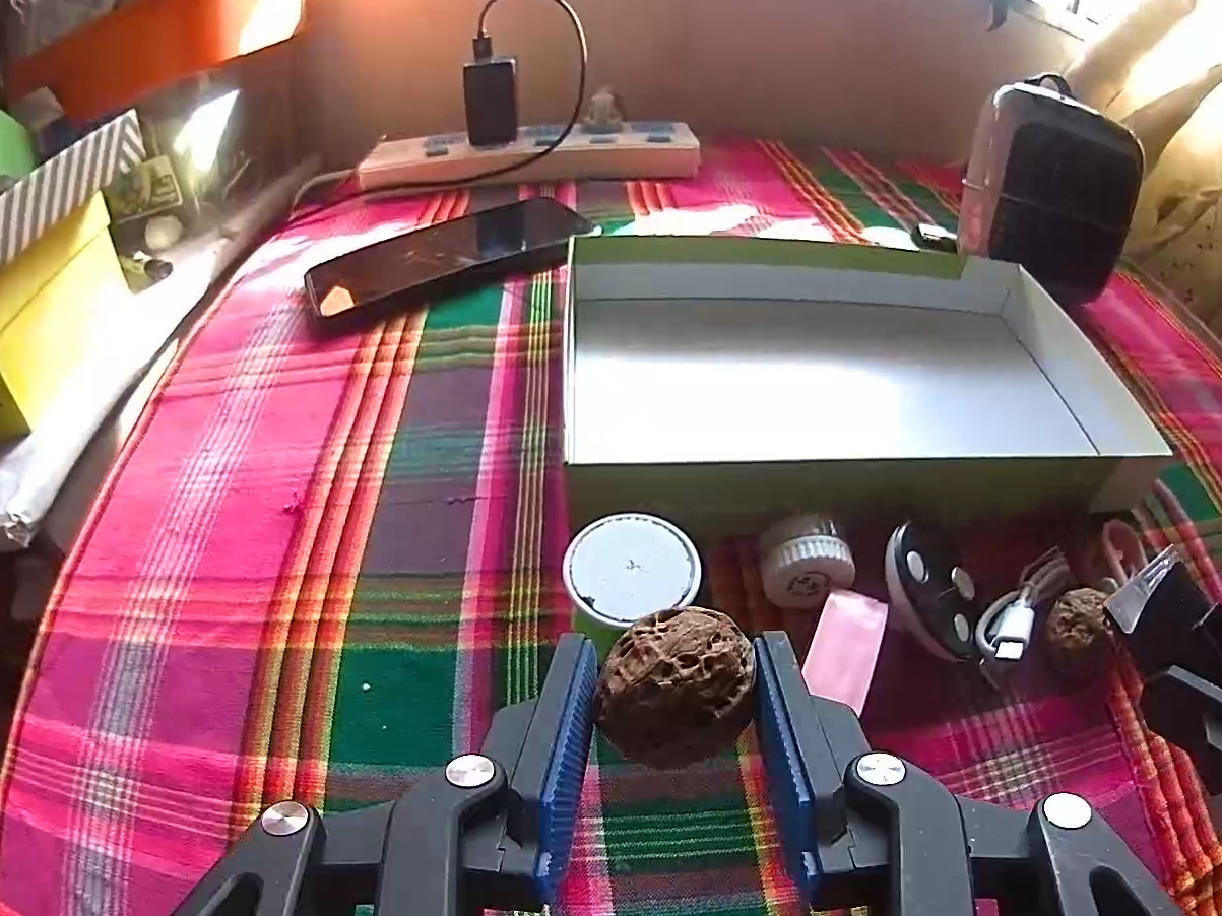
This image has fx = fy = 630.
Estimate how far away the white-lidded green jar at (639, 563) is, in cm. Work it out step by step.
True size ≈ 3.5 cm
Edges: (571, 604), (687, 536)
Size in the image = √((687 − 571)² + (604 − 536)²) = 134 px
Distance from the camera = focal length × true size / size in the image = 630 × 3.5 / 134 = 16.5 cm
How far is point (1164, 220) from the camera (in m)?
0.490
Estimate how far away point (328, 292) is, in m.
0.274
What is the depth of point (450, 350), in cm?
26.0
